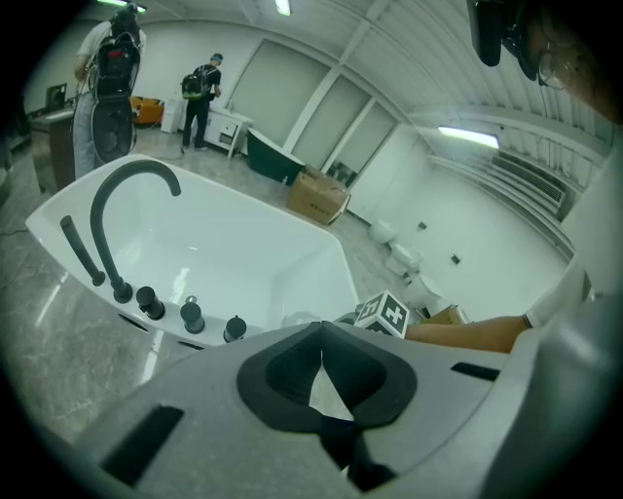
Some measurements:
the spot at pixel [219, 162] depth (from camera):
2.10 m
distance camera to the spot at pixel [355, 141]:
2.91 m
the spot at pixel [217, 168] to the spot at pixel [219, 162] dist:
0.29 m
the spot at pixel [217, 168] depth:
1.95 m
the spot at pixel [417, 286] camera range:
2.07 m
